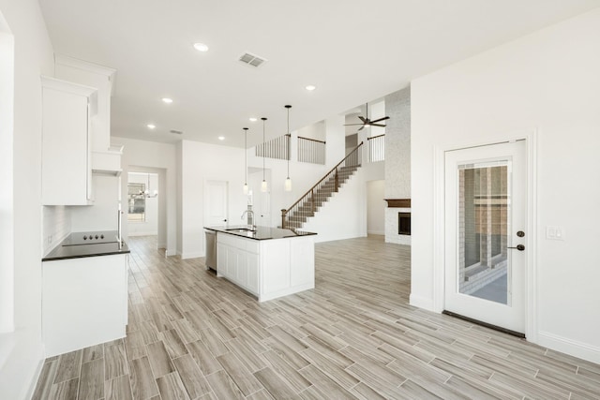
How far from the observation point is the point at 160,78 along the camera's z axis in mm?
3666

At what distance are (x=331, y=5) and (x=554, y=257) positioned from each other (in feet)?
10.1

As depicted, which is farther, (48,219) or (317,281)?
(317,281)

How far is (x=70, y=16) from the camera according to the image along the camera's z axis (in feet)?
8.13

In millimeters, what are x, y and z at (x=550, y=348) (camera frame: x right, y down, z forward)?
(2346, 1395, 2545)

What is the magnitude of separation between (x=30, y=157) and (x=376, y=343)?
132 inches

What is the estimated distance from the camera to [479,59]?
3025mm

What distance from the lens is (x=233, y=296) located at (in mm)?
4078

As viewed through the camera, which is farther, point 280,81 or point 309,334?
point 280,81

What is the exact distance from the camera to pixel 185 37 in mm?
2795

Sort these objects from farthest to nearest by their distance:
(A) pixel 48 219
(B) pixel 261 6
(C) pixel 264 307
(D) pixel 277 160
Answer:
(D) pixel 277 160 → (C) pixel 264 307 → (A) pixel 48 219 → (B) pixel 261 6

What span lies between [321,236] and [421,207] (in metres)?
6.26

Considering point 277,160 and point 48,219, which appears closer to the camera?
point 48,219

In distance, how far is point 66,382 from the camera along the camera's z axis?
7.00 ft

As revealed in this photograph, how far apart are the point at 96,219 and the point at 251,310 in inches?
162

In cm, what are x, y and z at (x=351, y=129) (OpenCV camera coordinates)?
(237, -326, 1262)

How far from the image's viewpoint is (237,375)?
87.5 inches

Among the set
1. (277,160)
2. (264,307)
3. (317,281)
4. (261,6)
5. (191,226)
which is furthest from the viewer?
(277,160)

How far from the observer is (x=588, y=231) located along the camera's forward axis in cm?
241

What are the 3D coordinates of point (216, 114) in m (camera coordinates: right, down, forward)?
(-1.60, -1.63, 5.18)

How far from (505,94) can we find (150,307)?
4.97 m

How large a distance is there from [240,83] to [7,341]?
137 inches

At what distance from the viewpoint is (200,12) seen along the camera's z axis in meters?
2.43
